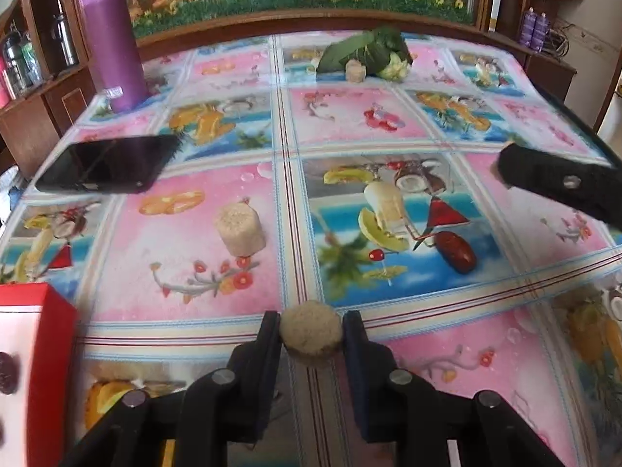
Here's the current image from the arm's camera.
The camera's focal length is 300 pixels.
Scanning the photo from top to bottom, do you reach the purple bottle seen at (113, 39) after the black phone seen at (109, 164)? no
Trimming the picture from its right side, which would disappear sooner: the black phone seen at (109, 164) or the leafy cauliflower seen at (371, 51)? the leafy cauliflower
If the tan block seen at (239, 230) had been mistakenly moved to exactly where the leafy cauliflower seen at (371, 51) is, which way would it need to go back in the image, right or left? left
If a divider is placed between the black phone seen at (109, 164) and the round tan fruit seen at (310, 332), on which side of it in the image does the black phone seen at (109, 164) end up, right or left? left
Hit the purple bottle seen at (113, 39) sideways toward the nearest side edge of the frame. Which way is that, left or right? left
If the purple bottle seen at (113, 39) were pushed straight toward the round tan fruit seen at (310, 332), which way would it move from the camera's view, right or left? right
